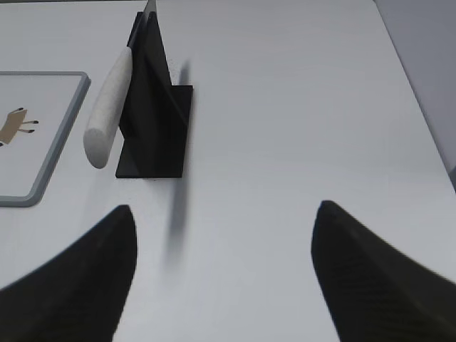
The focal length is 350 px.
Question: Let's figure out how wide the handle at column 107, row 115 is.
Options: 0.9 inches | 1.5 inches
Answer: 0.9 inches

